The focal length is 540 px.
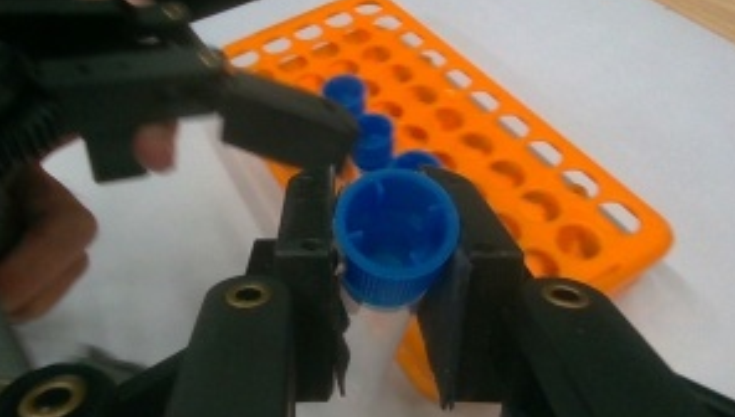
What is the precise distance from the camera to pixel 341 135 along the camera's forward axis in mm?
153

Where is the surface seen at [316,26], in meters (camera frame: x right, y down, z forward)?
(-0.033, -0.117, 0.339)

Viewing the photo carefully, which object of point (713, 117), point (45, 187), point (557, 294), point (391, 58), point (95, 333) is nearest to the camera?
point (557, 294)

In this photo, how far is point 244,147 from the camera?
0.161m

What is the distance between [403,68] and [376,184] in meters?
0.236

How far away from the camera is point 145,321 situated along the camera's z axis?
271mm

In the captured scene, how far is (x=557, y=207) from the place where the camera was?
0.810ft

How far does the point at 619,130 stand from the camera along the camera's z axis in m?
0.336

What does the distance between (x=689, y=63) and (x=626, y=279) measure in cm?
21.6

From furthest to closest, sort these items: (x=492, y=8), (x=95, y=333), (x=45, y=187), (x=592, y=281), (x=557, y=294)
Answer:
(x=492, y=8)
(x=95, y=333)
(x=592, y=281)
(x=45, y=187)
(x=557, y=294)

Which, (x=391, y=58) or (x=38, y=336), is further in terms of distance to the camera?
(x=391, y=58)

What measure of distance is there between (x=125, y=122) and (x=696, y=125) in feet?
1.073

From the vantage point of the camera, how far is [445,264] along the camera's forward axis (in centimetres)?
8.2

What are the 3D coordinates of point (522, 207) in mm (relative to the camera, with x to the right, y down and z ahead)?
(69, -1, 249)

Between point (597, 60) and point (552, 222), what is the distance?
0.189 m

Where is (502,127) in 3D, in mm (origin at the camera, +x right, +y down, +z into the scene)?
(67, -41, 276)

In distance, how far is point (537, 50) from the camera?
38.7cm

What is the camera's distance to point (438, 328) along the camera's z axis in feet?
0.281

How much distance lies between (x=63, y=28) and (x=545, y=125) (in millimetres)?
218

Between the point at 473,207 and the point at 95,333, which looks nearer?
the point at 473,207

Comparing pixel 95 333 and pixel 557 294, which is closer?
pixel 557 294

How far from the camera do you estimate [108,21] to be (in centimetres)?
14.3

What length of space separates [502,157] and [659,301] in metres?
0.100
